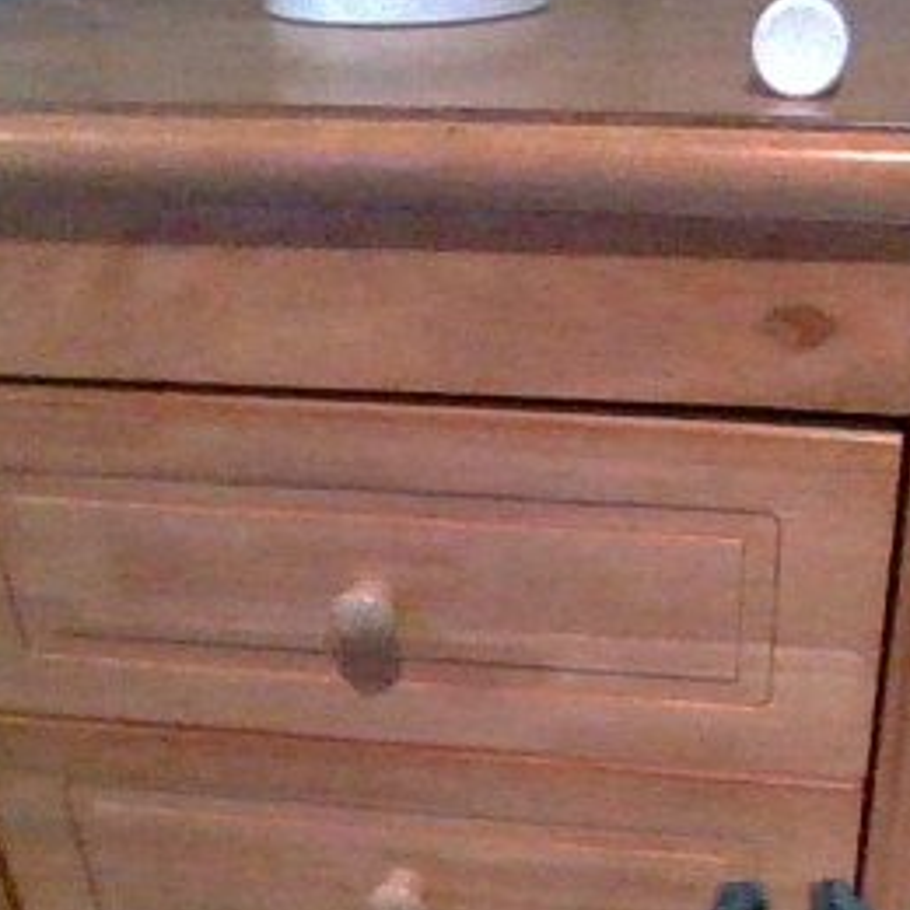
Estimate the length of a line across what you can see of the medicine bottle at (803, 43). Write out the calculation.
Real size ≈ 3.1 cm
Edges: (750, 43), (848, 43)
Apparent size = 848 - 750 = 98 px
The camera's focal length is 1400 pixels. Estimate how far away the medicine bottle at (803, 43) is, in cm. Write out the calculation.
Depth = focal length * real size / apparent size = 1400 * 3.1 / 98 = 44.3 cm
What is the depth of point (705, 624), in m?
0.524
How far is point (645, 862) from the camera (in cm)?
59.0
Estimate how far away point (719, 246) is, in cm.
44.6
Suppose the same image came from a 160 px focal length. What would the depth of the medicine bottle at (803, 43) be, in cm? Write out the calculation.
Depth = focal length * real size / apparent size = 160 * 3.1 / 98 = 5.1 cm
